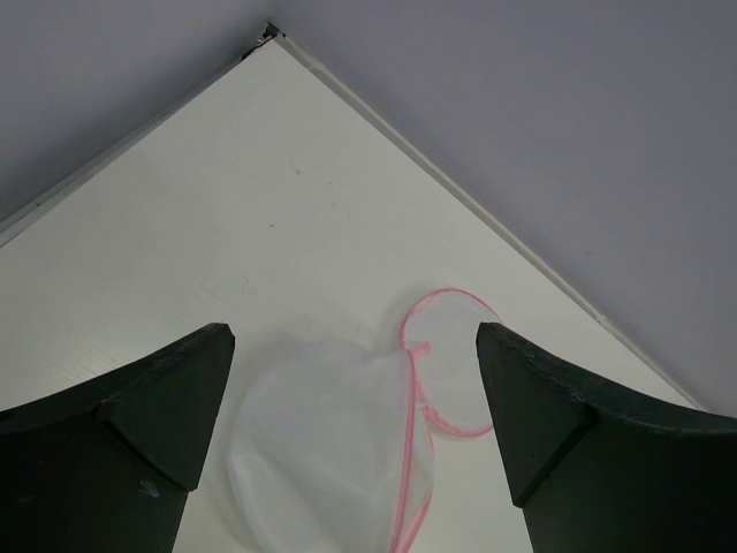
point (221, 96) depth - 48.9 centimeters
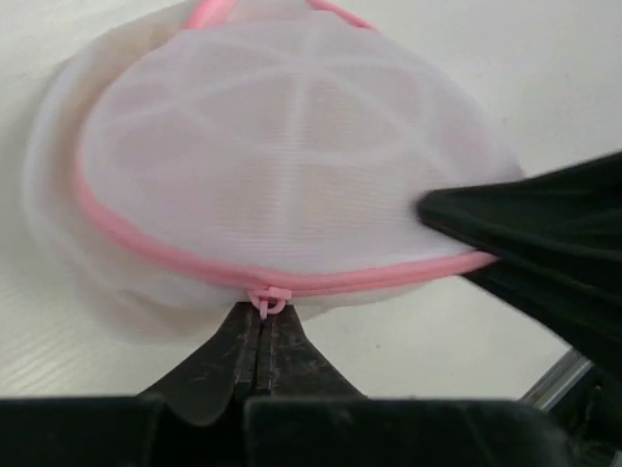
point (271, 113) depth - 16.8 centimeters
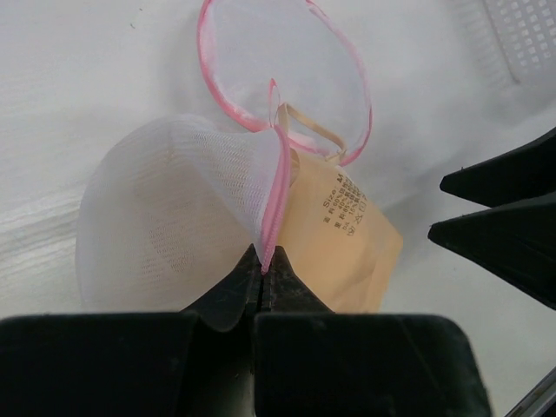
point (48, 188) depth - 21.5 centimeters
